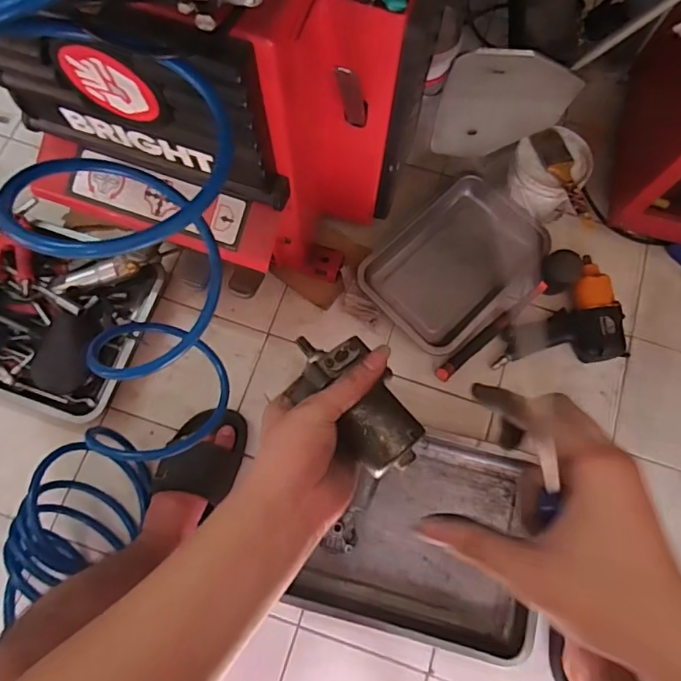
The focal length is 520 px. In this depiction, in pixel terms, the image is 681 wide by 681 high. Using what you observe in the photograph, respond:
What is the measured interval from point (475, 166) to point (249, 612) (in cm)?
88.7

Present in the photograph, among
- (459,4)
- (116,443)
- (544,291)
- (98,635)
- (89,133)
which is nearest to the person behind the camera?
(98,635)

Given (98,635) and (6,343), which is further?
(6,343)

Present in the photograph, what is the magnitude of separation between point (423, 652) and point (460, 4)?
1.228 meters

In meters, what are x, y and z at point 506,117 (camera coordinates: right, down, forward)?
(0.228, -0.307, 0.697)

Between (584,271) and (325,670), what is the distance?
2.444ft

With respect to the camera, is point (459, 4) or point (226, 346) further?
point (459, 4)

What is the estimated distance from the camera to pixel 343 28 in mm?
520

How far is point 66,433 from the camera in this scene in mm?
880

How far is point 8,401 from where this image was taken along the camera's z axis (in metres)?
0.880

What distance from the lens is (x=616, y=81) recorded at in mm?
1015

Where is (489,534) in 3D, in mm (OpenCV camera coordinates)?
(77, 99, 272)

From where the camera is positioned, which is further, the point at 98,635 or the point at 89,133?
the point at 89,133

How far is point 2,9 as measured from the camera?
0.747 ft

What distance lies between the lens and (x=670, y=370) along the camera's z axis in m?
0.906

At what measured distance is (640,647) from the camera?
9.41 inches

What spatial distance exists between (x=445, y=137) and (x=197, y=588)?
26.39 inches

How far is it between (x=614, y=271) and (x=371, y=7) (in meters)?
0.684

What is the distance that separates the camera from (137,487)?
82.4 cm

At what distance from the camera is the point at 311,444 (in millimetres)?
328

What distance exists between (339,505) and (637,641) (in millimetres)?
173

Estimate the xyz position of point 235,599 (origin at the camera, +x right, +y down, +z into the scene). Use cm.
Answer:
(-5.8, 14.4, 30.1)

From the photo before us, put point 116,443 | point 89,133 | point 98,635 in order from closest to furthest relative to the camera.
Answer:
point 98,635 < point 89,133 < point 116,443
